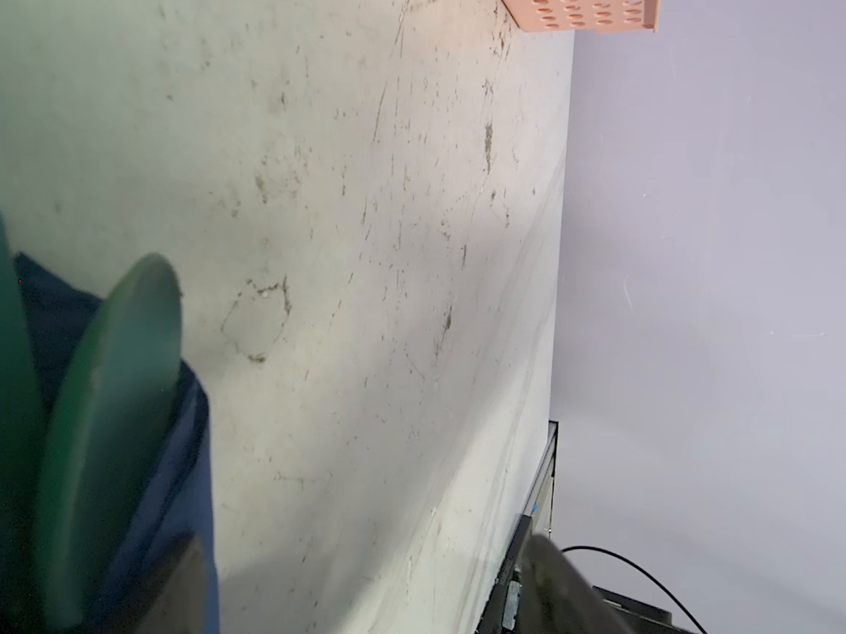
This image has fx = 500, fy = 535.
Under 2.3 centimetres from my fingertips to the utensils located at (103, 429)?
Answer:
No.
